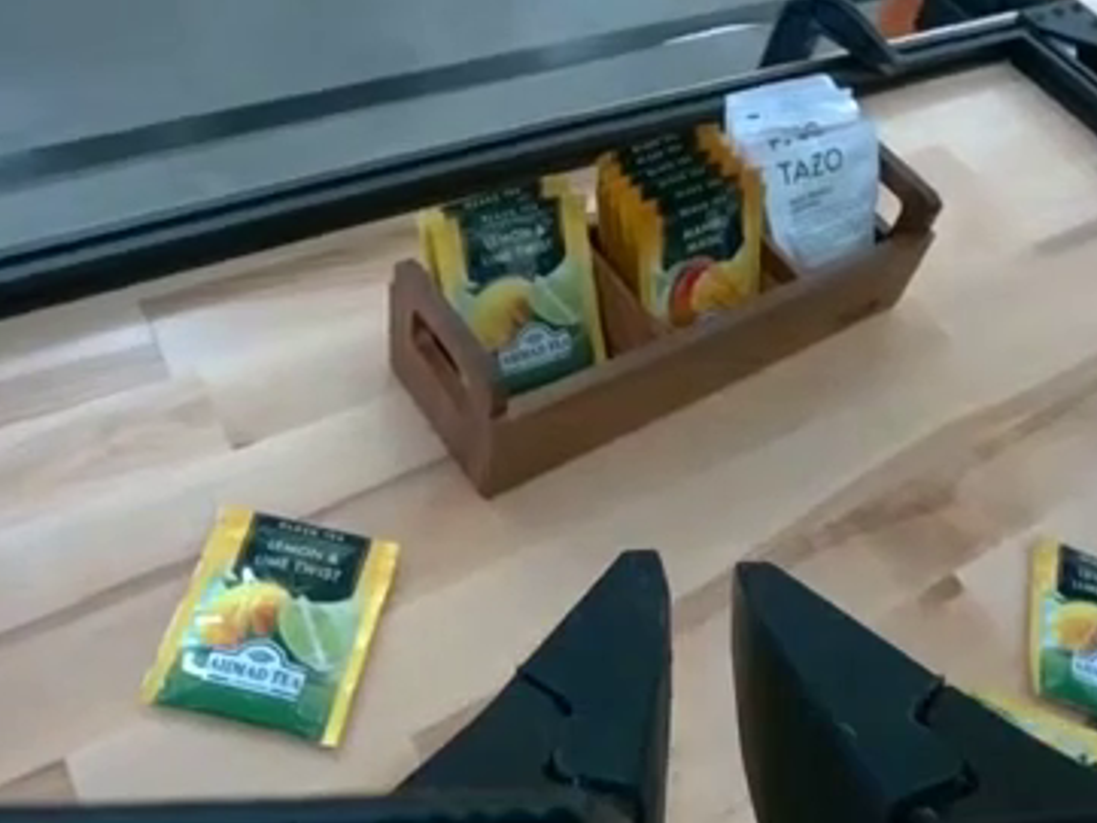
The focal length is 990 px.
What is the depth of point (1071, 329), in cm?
51.3
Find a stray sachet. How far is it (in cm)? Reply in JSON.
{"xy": [259, 663], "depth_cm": 32.7}
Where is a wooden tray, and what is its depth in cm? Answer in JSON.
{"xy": [515, 435], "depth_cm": 36.5}
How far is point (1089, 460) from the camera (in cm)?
45.9
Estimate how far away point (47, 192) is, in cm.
154.0
